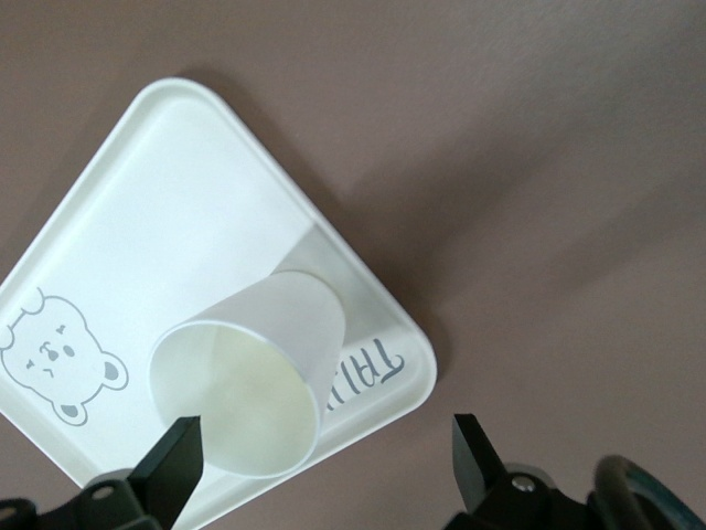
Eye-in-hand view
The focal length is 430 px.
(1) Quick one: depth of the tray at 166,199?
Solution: The tray at 166,199 is at a depth of 24.0 centimeters.
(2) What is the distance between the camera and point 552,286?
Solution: The image puts point 552,286 at a depth of 20.8 centimeters.
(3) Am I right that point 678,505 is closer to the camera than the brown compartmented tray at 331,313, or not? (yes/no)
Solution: I don't see a brown compartmented tray.
